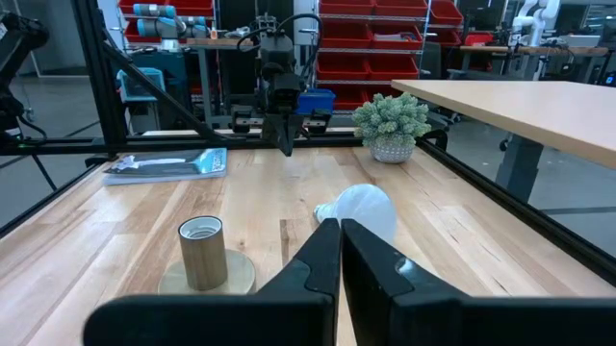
Of the point at x=25, y=325 and the point at x=240, y=313, nearest the camera position is the point at x=240, y=313.
Out of the point at x=103, y=54 and the point at x=147, y=138, closest to the camera is the point at x=103, y=54.
In camera coordinates, the point at x=327, y=45 has a depth of 2.784 meters.
In this image, the depth of the point at x=479, y=97 is roughly 0.855 meters.
The camera sees the point at x=26, y=37 at a depth of 0.649 meters.
In the real scene, the point at x=103, y=54 and the point at x=240, y=313 are separated by 0.752 meters, point to point.
